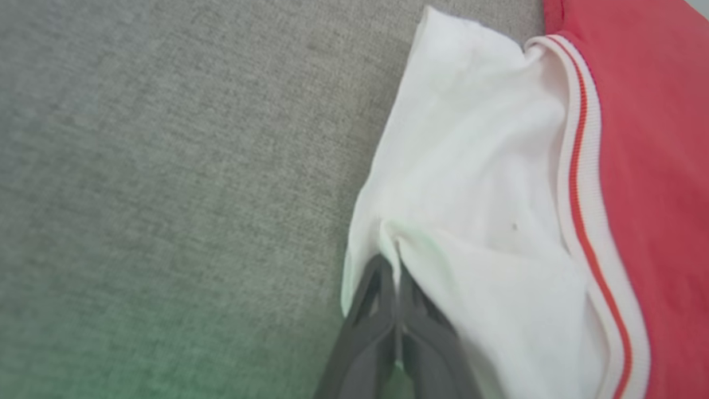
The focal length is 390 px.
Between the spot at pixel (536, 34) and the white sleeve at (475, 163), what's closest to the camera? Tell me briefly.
It's the white sleeve at (475, 163).
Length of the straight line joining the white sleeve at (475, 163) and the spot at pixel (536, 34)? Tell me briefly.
Roughly 0.077 m.
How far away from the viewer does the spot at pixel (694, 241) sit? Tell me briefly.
Depth: 0.139 m.
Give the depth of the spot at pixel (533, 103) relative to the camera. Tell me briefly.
Around 0.125 m.
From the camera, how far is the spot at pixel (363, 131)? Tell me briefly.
I'd say 0.108 m.
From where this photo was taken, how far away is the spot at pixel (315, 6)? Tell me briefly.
Approximately 0.117 m.
